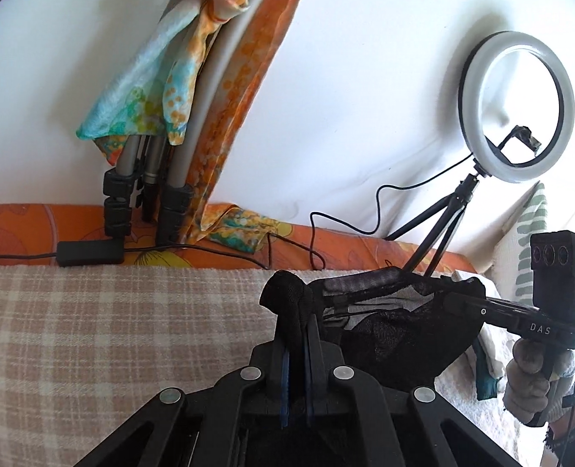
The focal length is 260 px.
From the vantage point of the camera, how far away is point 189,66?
0.120 m

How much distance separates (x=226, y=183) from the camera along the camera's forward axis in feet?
0.904

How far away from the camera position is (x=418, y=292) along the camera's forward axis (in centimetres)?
20.3

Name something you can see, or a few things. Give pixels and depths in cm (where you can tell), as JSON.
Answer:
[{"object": "coloured scarf", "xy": [145, 104], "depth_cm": 12.9}, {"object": "black garment", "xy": [391, 333]}, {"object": "tripod", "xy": [518, 109]}, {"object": "checked blanket", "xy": [90, 321], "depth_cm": 14.7}]

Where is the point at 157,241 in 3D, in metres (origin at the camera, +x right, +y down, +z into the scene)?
(-0.121, 0.006, 0.220)

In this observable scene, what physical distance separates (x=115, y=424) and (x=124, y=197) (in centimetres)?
16.8

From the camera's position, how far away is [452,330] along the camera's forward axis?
7.37 inches

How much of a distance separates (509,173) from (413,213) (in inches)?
7.80

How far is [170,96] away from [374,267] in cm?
34.4

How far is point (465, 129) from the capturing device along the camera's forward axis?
0.892 ft

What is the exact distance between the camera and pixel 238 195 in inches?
11.53

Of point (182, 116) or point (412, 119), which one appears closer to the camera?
point (182, 116)

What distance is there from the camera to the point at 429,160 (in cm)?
34.5

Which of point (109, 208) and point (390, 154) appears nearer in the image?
point (109, 208)

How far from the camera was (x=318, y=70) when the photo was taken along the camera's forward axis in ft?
0.685

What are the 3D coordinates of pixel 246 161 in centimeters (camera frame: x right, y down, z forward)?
(-4.3, -7.6, 26.3)

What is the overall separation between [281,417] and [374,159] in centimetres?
31.6

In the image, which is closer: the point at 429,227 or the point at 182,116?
the point at 182,116
